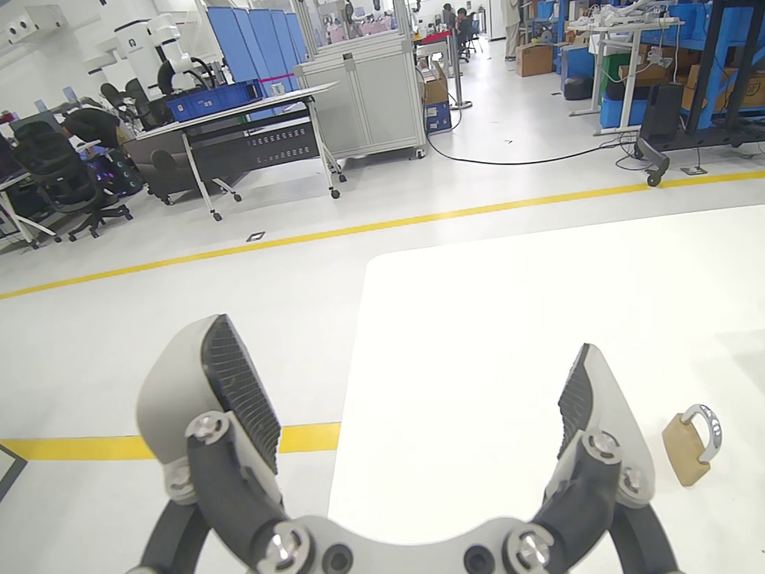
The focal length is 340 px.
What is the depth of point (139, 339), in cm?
175.2
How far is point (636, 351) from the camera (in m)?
0.332
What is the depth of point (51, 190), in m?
3.085
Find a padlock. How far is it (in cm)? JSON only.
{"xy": [690, 456], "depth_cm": 23.2}
